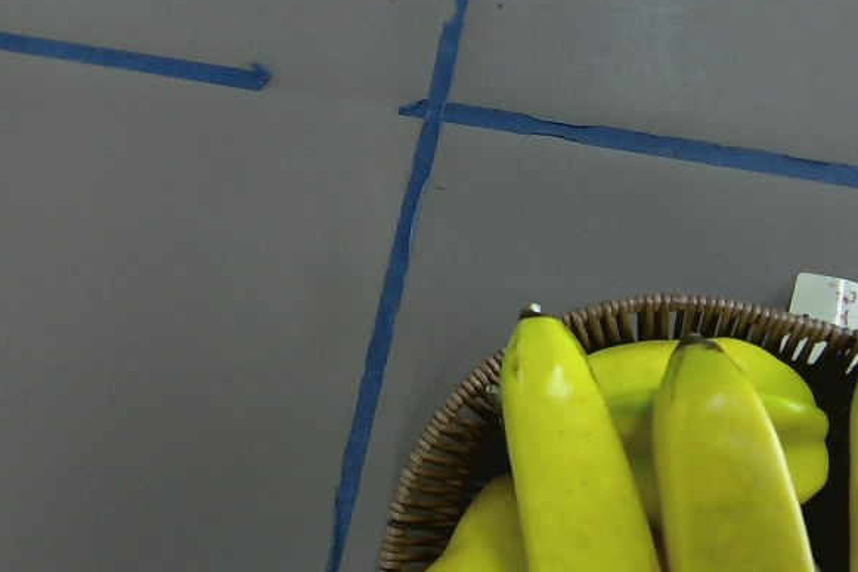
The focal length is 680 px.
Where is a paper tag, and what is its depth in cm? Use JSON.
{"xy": [833, 299], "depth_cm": 29.0}
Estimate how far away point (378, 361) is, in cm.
32.1
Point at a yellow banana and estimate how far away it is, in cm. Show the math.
Location: (742, 568)
Edges: (660, 504), (789, 477)
Apparent size = √((789 − 660)² + (504 − 477)²) = 132 px
Real size ≈ 3.6 cm
Distance from the camera = focal length × real size ÷ apparent size = 680 × 3.6 ÷ 132 = 18.5 cm
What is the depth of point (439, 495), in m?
0.277
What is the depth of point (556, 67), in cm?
32.8
